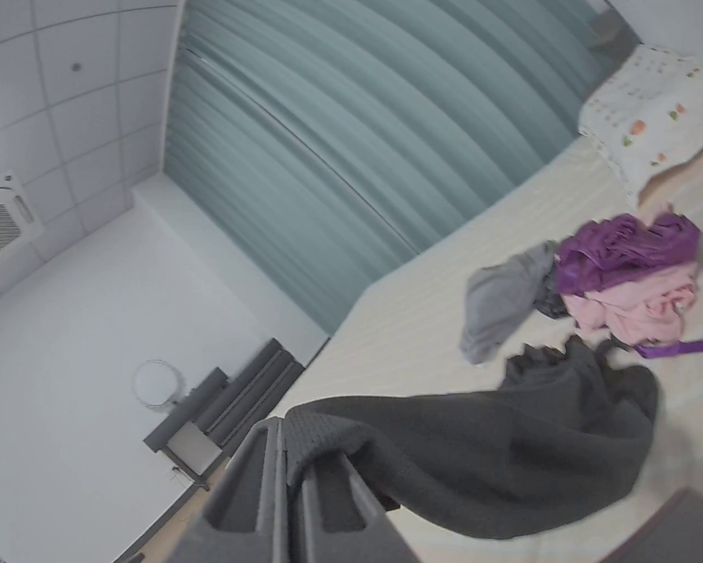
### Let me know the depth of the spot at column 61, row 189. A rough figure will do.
1.7 m

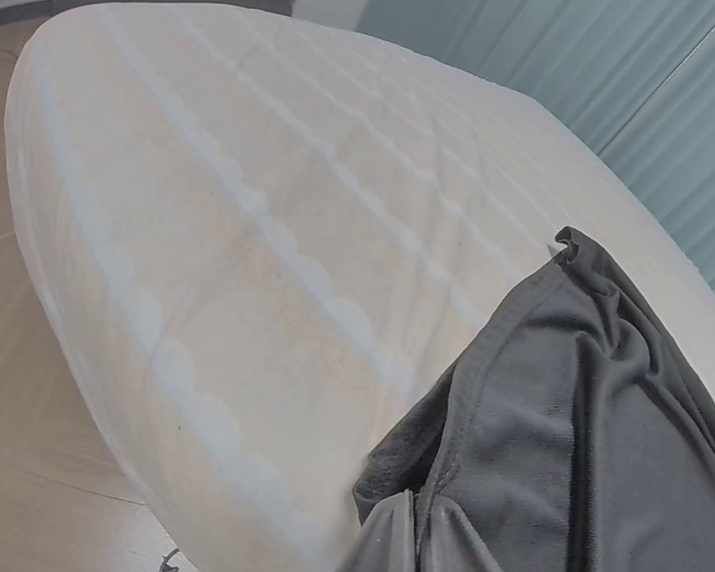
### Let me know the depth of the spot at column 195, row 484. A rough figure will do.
0.1 m

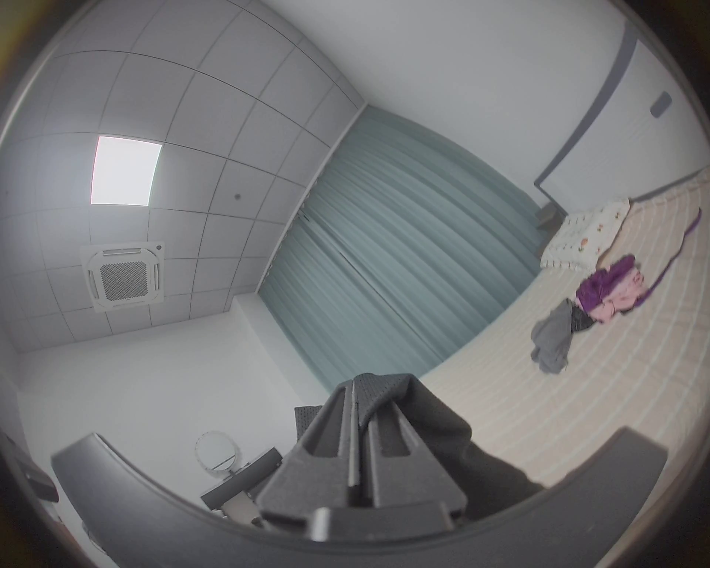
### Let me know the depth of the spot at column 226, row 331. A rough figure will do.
2.6 m

